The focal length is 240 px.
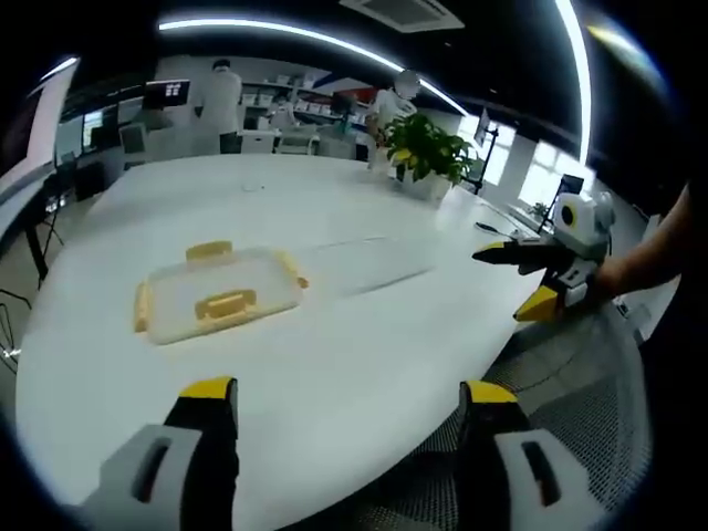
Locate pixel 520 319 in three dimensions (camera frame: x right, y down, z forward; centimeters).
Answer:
(15.2, 4.1, 16.9)

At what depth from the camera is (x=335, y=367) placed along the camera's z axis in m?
0.197

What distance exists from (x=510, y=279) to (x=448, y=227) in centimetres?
24.8

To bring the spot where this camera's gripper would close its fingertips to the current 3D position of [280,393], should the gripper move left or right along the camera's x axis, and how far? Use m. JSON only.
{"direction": "left", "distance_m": 0.055}

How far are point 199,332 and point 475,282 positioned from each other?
43.6cm

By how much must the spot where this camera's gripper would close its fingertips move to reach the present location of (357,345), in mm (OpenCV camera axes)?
(8, 21, 100)

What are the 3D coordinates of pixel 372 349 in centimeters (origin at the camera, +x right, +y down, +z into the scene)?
(2.0, 7.5, 22.5)

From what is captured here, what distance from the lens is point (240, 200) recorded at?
1.473 ft

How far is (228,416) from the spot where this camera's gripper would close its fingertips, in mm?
71

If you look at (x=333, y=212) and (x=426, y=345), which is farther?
(x=333, y=212)

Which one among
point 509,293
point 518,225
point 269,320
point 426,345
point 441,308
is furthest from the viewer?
point 518,225

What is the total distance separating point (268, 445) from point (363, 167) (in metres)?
1.258

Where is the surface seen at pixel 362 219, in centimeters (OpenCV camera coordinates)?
(2.2, -11.8, 50.3)

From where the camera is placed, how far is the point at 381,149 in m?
1.012

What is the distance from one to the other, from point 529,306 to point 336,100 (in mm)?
5356

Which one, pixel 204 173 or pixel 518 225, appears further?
pixel 518 225

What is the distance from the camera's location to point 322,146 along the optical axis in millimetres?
2945

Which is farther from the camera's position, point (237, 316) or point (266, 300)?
point (266, 300)

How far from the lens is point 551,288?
0.171 metres

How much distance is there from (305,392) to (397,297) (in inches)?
7.06

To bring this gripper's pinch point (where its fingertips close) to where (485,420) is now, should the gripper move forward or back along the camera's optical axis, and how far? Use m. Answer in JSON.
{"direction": "back", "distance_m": 0.052}

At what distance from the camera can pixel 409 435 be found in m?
0.154

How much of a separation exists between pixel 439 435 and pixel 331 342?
0.452ft

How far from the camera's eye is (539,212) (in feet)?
10.814

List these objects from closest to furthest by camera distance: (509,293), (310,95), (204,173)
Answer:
(509,293) < (204,173) < (310,95)

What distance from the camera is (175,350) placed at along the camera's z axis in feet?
0.520

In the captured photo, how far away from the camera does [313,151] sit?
9.742 feet
